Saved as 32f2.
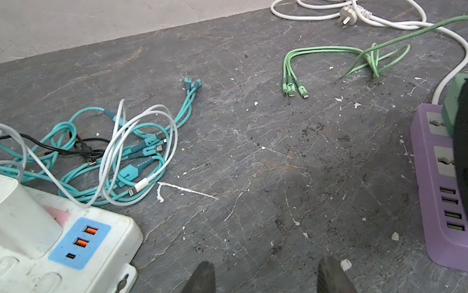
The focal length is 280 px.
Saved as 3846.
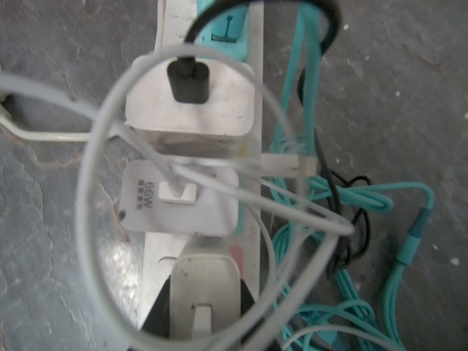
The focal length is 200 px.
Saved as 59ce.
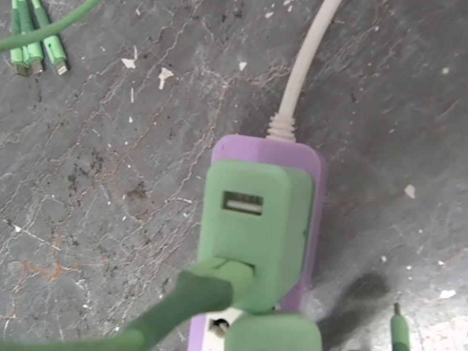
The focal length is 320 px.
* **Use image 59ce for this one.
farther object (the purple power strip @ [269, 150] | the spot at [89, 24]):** spot at [89, 24]
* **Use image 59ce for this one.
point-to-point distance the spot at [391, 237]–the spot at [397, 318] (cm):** 3.5
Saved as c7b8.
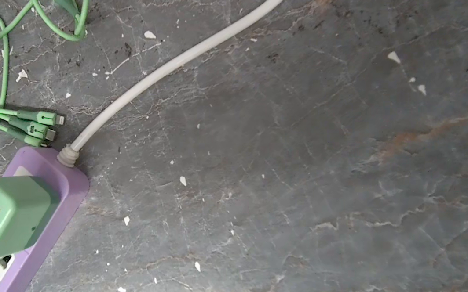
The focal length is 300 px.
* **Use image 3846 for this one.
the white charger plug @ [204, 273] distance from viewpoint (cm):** 7.2
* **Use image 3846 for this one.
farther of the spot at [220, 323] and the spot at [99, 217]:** spot at [99, 217]
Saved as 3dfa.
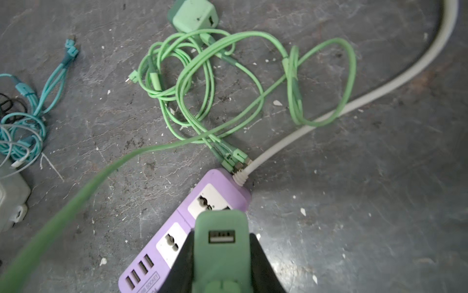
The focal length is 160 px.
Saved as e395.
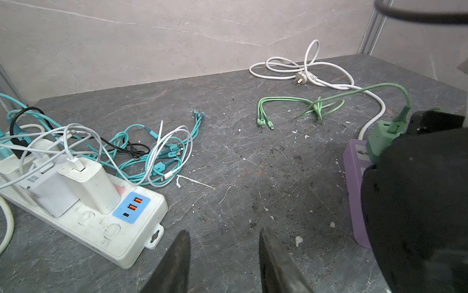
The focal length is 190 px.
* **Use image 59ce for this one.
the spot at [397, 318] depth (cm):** 12.5
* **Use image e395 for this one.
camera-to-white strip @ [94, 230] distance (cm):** 21.5
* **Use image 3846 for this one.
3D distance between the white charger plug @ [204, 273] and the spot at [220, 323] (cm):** 1.7
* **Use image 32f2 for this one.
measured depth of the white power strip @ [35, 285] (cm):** 22.7
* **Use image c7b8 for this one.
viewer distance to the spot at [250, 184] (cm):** 21.1
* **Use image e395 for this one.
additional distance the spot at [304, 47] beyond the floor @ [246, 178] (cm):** 38.3
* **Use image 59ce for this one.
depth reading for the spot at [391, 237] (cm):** 14.2
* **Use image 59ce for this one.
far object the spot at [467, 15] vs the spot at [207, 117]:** spot at [207, 117]
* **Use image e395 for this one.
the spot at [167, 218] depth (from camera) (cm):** 25.9
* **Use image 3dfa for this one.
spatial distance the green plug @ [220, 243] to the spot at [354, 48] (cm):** 20.2
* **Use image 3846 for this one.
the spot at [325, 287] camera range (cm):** 16.5
